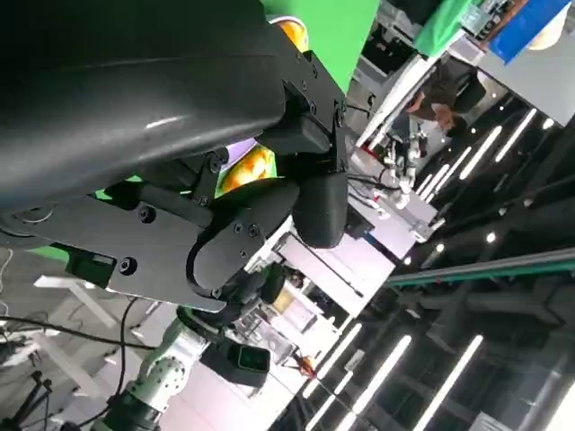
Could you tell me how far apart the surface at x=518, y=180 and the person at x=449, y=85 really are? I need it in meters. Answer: Close to 3.20 m.
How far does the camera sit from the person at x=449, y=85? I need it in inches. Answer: Somewhere near 111 in.
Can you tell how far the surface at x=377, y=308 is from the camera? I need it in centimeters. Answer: It's 616 cm away.
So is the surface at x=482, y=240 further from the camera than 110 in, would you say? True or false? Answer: true
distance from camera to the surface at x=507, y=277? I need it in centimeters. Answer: I'd estimate 410 cm.
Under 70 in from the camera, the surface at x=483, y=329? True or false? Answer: false
